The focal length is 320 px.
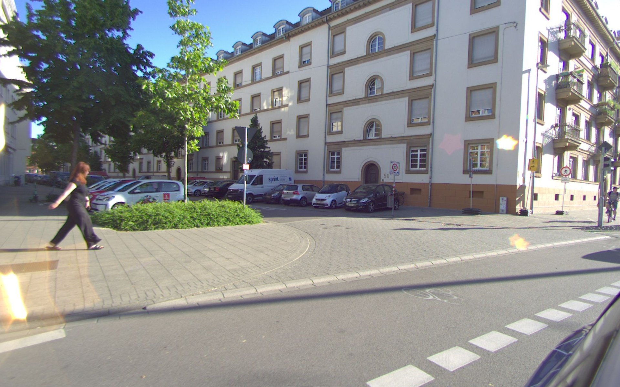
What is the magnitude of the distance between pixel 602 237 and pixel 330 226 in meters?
9.26

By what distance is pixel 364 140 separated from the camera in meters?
24.7

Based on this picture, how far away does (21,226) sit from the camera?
29.2 feet

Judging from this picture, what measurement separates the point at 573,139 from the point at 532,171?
5172 millimetres

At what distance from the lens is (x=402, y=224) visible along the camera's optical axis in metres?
12.5

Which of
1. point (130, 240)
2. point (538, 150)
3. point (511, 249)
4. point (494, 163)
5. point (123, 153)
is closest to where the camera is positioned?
point (130, 240)

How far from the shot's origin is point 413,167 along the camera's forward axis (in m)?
22.3

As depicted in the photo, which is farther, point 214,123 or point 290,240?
point 214,123

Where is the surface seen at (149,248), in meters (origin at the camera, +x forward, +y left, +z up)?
(6.84, 3.33, -1.20)

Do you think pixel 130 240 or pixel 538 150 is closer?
pixel 130 240

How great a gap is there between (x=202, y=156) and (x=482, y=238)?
3833 centimetres

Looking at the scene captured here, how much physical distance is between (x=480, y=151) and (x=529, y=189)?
3.39 metres

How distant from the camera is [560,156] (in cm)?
2256

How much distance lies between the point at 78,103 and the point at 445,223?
1817cm

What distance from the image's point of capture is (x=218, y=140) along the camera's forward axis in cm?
4020

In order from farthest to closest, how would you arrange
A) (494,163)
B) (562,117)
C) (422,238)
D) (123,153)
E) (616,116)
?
(123,153) > (616,116) > (562,117) > (494,163) > (422,238)

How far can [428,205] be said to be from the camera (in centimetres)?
2105

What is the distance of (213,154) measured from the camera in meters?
40.6

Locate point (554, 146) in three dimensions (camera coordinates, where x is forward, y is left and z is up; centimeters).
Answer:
(2104, -1633, 276)

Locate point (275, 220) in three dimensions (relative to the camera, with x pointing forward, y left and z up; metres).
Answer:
(12.39, 1.18, -1.15)

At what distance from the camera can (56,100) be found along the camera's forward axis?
16.1m

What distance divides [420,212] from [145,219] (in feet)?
43.6

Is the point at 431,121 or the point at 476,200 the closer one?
the point at 476,200
